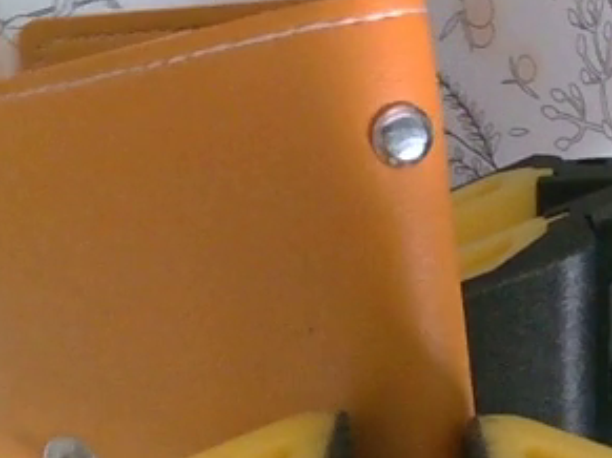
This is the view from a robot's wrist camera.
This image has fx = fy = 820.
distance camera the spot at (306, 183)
roughly 3.4 inches
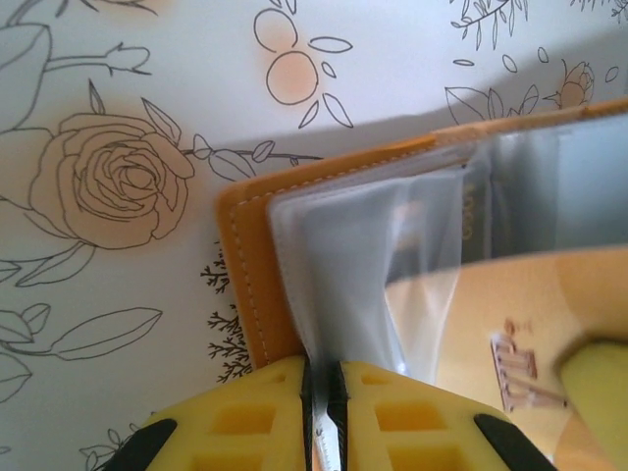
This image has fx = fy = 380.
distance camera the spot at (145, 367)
roughly 3.2 inches
